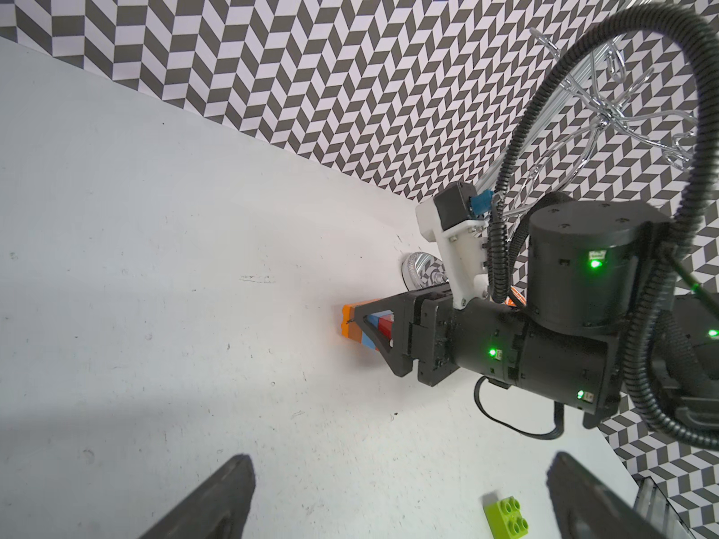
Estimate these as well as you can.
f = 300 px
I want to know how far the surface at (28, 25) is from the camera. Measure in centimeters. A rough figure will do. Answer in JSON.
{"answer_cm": 37}
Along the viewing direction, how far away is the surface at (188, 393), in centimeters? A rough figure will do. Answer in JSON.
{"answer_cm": 22}
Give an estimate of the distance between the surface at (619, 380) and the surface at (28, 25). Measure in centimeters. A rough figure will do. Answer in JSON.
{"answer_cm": 62}
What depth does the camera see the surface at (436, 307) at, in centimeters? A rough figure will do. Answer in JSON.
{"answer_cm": 23}
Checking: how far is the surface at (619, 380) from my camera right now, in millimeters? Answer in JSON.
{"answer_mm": 166}
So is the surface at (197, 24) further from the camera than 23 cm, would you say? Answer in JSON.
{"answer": true}
